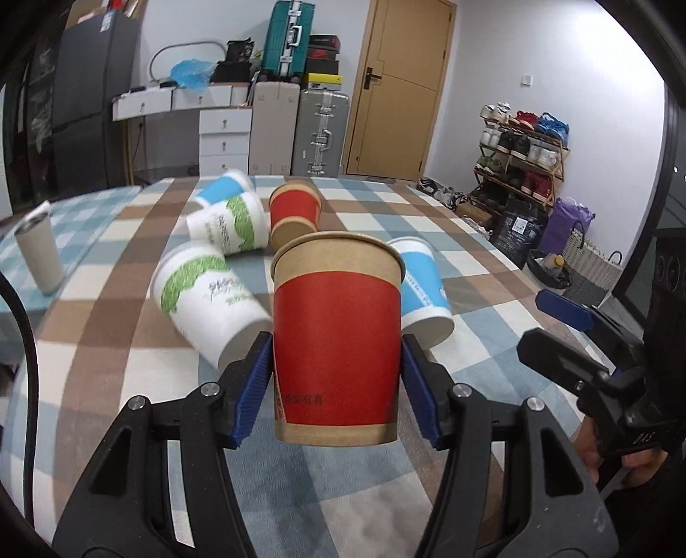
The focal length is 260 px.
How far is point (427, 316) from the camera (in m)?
0.189
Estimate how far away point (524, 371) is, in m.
0.207
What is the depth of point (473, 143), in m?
2.040
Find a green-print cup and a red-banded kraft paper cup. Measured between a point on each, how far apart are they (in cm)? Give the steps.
Green-print cup: pixel (194, 287), depth ≈ 15.9 cm
Red-banded kraft paper cup: pixel (337, 283), depth ≈ 10.8 cm
Offset in the image plane ≈ 9.7 cm
Depth offset = 15.9 - 10.8 = 5.1 cm
Straight-line distance = √(offset in the image plane² + depth offset²) = √(9.7² + 5.1²) = 11.0 cm
